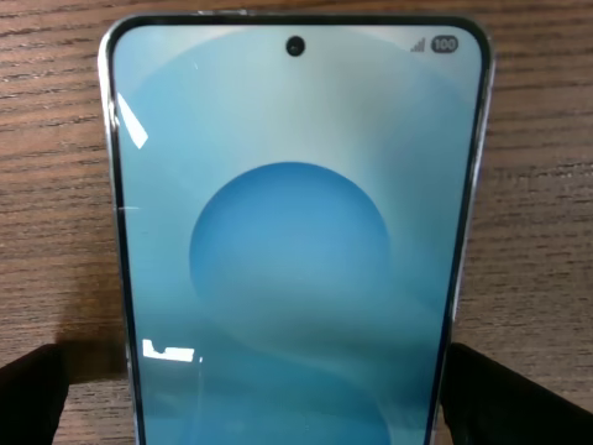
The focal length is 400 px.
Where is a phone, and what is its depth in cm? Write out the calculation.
Location: (297, 121)
Edges: (117, 228), (466, 228)
Size in the image = 466 - 117 = 349 px
Real size: about 7.3 cm
Depth = focal length * real size / size in the image = 400 * 7.3 / 349 = 8.4 cm
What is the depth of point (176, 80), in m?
0.07
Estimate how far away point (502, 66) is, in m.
0.08
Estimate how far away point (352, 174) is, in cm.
7.9
